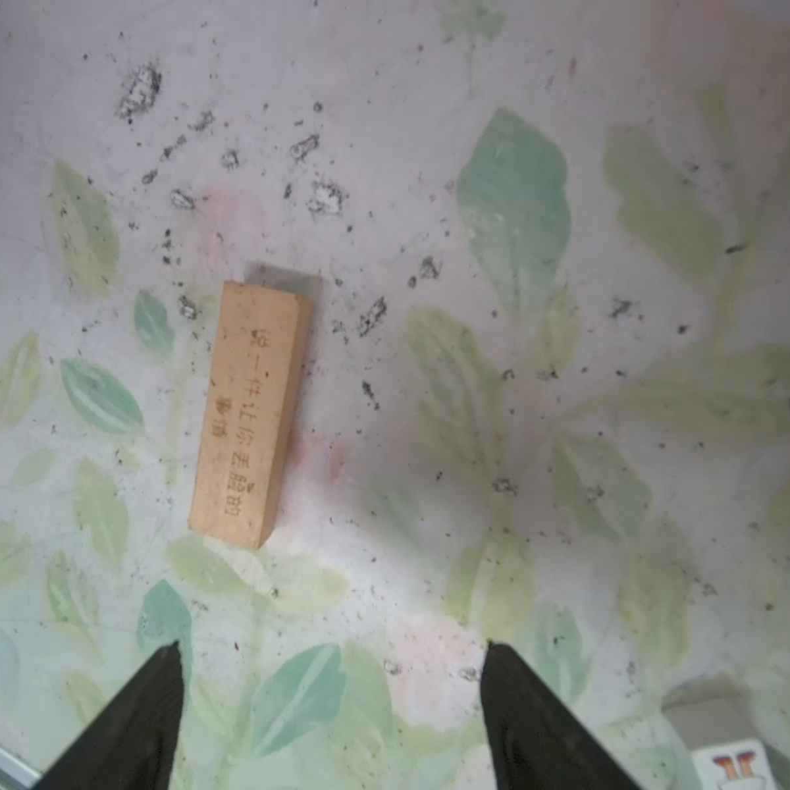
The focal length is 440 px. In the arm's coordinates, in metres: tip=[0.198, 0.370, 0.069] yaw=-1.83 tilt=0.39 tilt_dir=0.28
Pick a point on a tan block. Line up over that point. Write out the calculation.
Tan block: at (250, 413)
Going straight down, the gripper lands at: (362, 554)
Gap right in the picture: about -0.033 m
Gap up in the picture: about 0.046 m
Picture right, in the arm's axes = (cos(yaw), sin(yaw)) = (cos(-1.83), sin(-1.83)) = (-0.256, -0.967)
Picture up, in the arm's axes = (-sin(yaw), cos(yaw)) = (0.967, -0.256)
Move = gap right * picture right + gap up * picture up = -0.033 * (-0.256, -0.967) + 0.046 * (0.967, -0.256) = (0.053, 0.020) m
Goal = tip + move = (0.198, 0.370) + (0.053, 0.020) = (0.251, 0.390) m
Length of the move = sqrt(0.053^2 + 0.020^2) = 0.057 m
Lined up before the move (within 0.02 m)? 0.057 >= 0.02, so no
